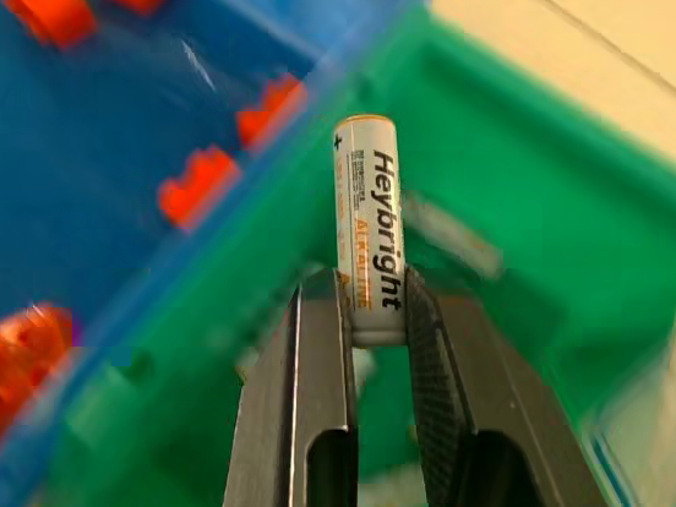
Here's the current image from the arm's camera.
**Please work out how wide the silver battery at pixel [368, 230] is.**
Roughly 1.4 cm.

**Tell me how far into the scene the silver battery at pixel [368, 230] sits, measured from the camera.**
Roughly 9.9 cm.

